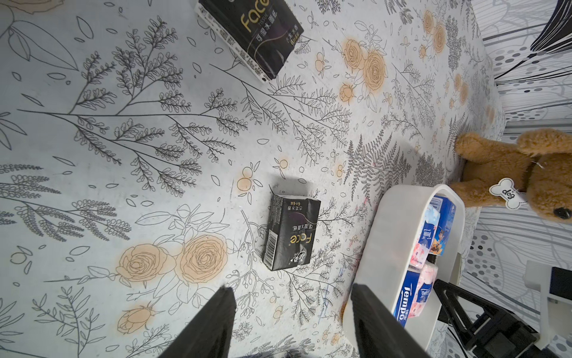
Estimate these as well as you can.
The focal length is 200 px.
Would cropping away the left half of this picture keep the tag near (503,189) in view?
yes

If the two objects were actually the same size, which would look bigger in the image, the black packet near (293,221) or the tag near (503,189)?
the black packet

In a depth map where nearer surfaces are rendered brighter, which of the tag near (503,189) or the black packet near (293,221) would appear darker?
the tag

In standard pixel coordinates, does the tag near (503,189) have a smaller x-coordinate than the black packet near (293,221)?
no

